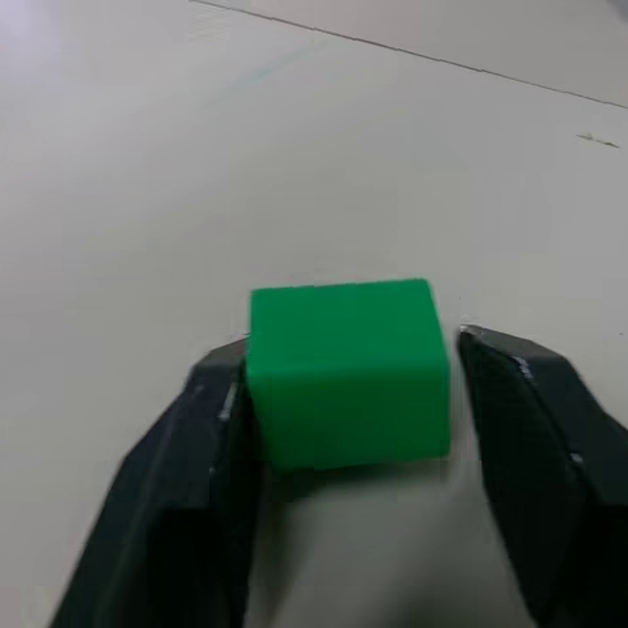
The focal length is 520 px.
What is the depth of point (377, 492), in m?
0.089
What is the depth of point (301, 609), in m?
0.078
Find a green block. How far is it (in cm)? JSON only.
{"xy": [347, 370], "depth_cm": 7.4}
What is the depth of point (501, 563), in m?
0.080
